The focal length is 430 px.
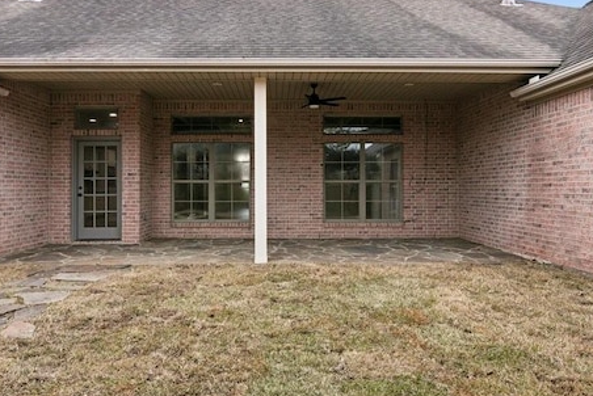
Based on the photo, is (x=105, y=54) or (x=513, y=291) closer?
(x=513, y=291)

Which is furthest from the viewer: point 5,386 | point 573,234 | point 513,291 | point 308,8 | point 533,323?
point 308,8

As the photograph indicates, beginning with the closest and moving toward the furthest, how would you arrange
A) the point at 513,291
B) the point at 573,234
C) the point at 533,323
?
the point at 533,323 → the point at 513,291 → the point at 573,234

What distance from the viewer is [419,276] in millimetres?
5739

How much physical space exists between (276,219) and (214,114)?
2.75 meters

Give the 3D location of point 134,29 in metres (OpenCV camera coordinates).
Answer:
(-2.82, -2.93, 7.35)

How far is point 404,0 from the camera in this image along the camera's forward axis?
952 centimetres

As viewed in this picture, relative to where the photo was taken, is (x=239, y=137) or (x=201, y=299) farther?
(x=239, y=137)

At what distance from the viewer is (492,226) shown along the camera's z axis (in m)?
8.45

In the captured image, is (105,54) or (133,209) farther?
(133,209)

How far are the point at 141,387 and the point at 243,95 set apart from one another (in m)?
7.31

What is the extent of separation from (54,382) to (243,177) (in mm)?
7390

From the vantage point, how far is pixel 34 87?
8024mm

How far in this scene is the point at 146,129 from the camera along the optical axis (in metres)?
9.07

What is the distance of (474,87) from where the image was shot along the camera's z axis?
329 inches

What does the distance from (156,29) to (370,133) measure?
5094 mm

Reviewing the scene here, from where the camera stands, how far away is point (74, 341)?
10.7 ft

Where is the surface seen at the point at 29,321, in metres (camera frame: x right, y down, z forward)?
(-2.33, 1.08, 3.73)

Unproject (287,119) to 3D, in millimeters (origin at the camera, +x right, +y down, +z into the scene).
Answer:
(-199, -1767, 9729)

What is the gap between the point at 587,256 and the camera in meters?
5.96

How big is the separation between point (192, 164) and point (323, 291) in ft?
19.3

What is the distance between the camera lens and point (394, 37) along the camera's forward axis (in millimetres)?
7242

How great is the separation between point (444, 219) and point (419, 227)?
0.60 meters
